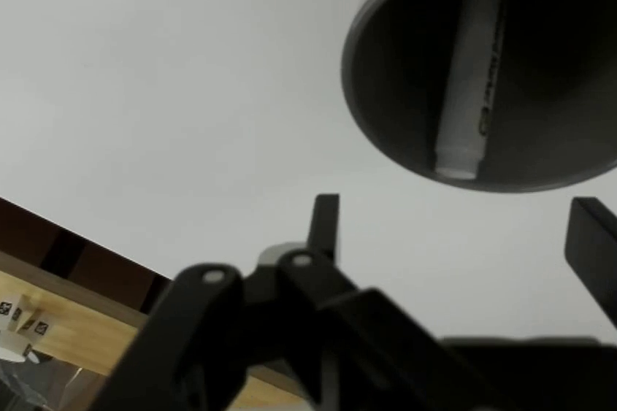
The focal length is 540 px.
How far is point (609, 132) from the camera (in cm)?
17.0
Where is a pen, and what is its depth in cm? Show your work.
Position in the image: (473, 68)
Opposite edges: (451, 63), (498, 71)
Span in the image = sqrt((498 - 451)^2 + (71 - 63)^2) = 48 px
True span: about 1.5 cm
Distance from the camera = focal length * true span / span in the image = 540 * 1.5 / 48 = 16.9 cm
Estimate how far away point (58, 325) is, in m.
1.107
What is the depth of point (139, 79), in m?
0.361
